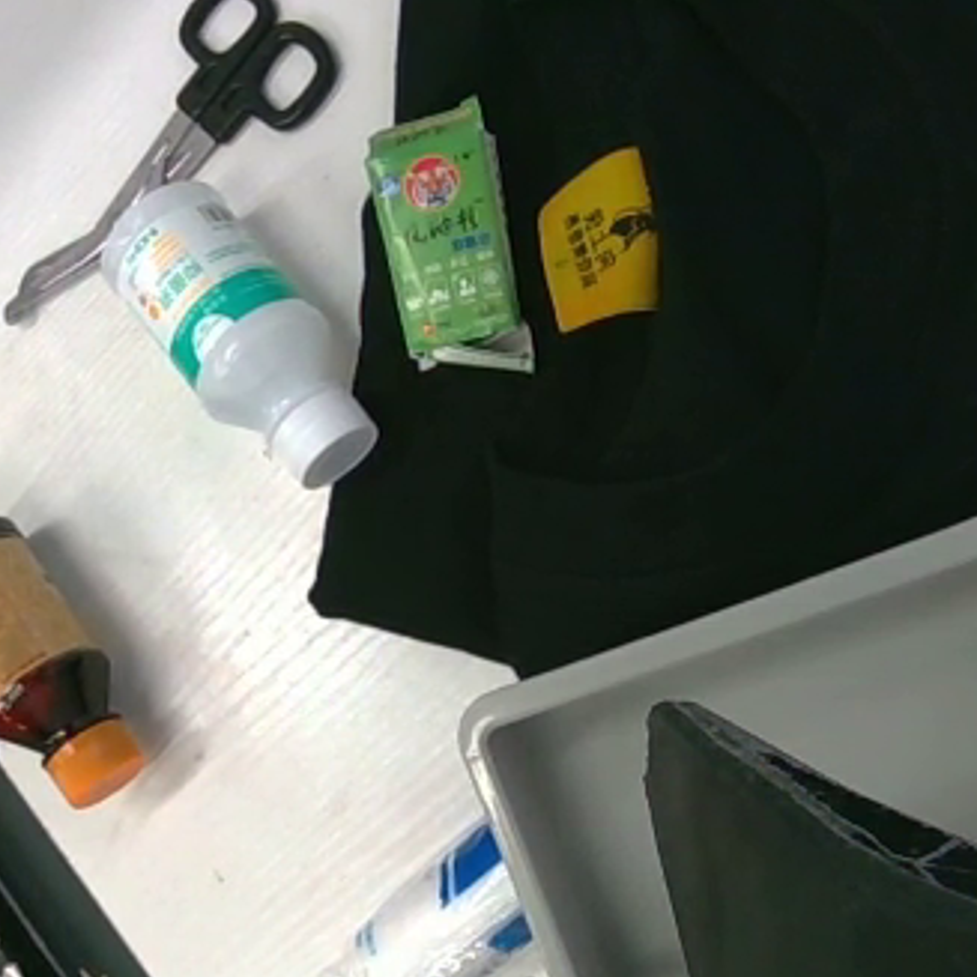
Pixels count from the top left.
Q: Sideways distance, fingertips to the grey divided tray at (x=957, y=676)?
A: right by 16 cm
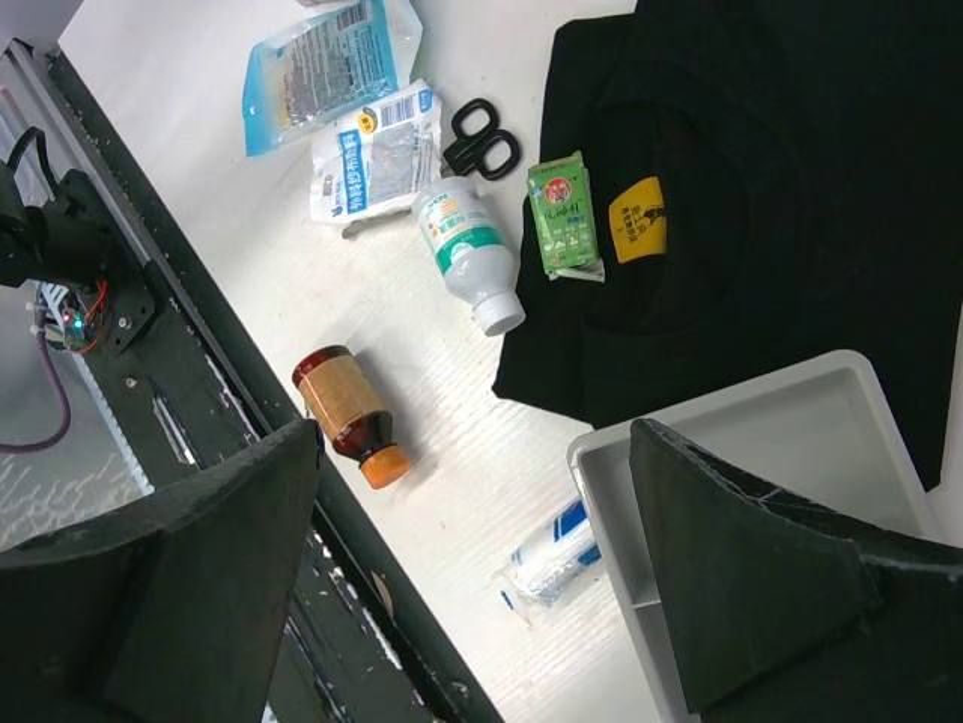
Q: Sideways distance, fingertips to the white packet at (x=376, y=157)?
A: left by 7 cm
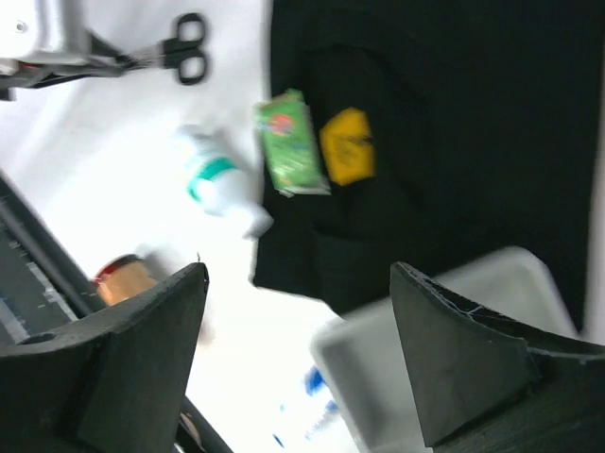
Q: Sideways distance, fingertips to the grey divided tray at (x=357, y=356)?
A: right by 4 cm
